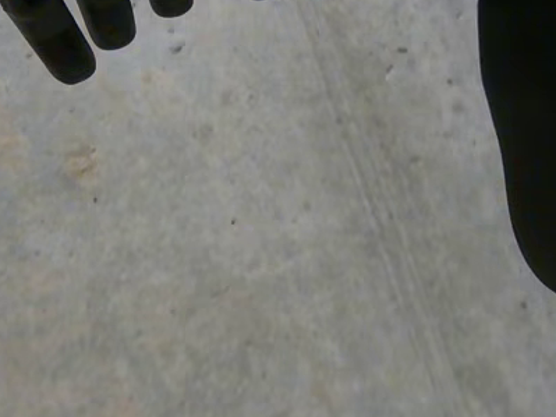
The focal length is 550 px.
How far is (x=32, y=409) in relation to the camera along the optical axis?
0.454 m

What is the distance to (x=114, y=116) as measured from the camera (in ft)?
1.625

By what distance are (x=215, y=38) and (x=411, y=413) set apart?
15.45 inches

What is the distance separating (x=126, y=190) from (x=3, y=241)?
0.112 metres

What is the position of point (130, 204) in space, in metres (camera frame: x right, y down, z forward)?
(-0.131, -0.004, 0.487)

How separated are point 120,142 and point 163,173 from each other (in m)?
0.048

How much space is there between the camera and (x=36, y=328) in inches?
18.21

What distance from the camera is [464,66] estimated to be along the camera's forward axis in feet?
1.804

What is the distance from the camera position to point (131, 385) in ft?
1.531

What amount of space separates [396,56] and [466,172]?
0.133m

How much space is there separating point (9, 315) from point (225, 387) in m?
0.194

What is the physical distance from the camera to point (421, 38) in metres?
0.546

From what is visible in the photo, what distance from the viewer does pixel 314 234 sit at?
506 mm

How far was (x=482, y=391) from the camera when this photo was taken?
19.98 inches

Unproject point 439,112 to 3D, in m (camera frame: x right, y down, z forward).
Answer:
(0.159, -0.095, 0.539)

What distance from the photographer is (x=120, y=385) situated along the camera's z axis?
46.5cm

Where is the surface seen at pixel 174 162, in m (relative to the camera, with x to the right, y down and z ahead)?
(-0.094, -0.042, 0.497)

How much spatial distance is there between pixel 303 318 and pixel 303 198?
10.9cm
